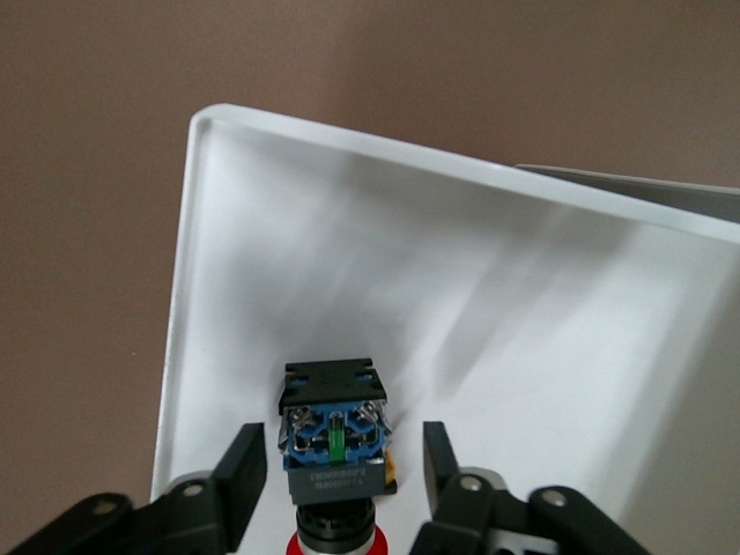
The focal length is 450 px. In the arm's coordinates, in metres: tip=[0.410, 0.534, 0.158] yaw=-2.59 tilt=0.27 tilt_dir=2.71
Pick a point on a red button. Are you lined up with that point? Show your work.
Red button: pixel (334, 464)
Going straight down, the gripper lands at: (343, 442)
Offset right in the picture: about -0.005 m
Offset up in the picture: about 0.003 m
Picture right, in the arm's axes = (cos(yaw), sin(yaw)) = (cos(-2.59), sin(-2.59)) = (-0.852, -0.524)
Picture up, in the arm's axes = (-sin(yaw), cos(yaw)) = (0.524, -0.852)
Move = offset right * picture right + offset up * picture up = -0.005 * (-0.852, -0.524) + 0.003 * (0.524, -0.852) = (0.006, 0.000) m
Target = tip + move = (0.410, 0.534) + (0.006, 0.000) = (0.416, 0.534) m
Length of the move = sqrt(0.006^2 + 0.000^2) = 0.006 m
Lined up (within 0.02 m)? 0.006 < 0.02, so yes
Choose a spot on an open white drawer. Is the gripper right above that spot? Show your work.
Open white drawer: pixel (346, 265)
Going straight down, the gripper lands at: (343, 442)
Offset right in the picture: about 0.005 m
Offset up in the picture: about 0.062 m
Picture right, in the arm's axes = (cos(yaw), sin(yaw)) = (cos(-2.59), sin(-2.59)) = (-0.852, -0.524)
Picture up, in the arm's axes = (-sin(yaw), cos(yaw)) = (0.524, -0.852)
Move = offset right * picture right + offset up * picture up = 0.005 * (-0.852, -0.524) + 0.062 * (0.524, -0.852) = (0.028, -0.055) m
Target = tip + move = (0.410, 0.534) + (0.028, -0.055) = (0.438, 0.479) m
Length of the move = sqrt(0.028^2 + (-0.055)^2) = 0.062 m
Lined up (within 0.02 m)? 0.062 >= 0.02, so no
